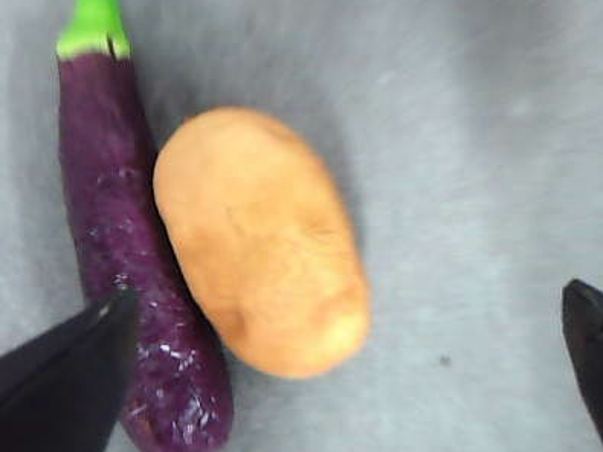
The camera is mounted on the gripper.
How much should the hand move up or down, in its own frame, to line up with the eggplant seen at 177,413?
down by 0.085 m
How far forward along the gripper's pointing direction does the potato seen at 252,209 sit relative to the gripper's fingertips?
0.087 m
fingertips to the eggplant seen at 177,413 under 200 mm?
yes
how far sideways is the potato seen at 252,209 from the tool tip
left by 0.032 m
